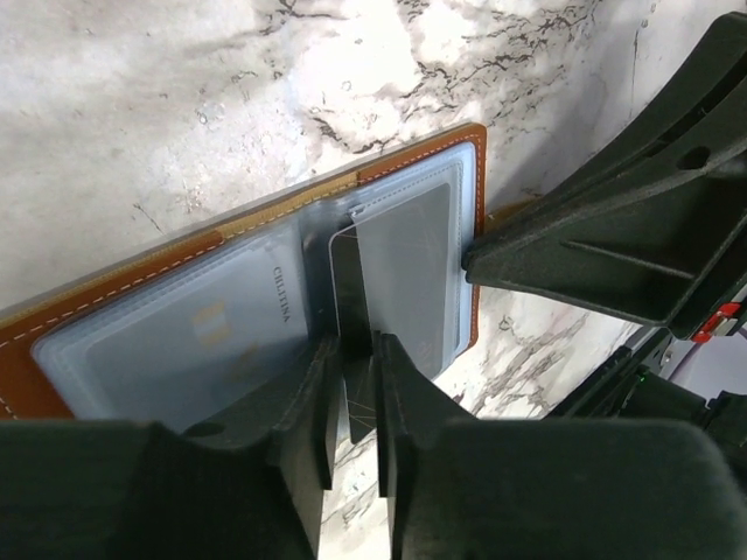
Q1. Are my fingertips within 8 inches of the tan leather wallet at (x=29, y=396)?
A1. yes

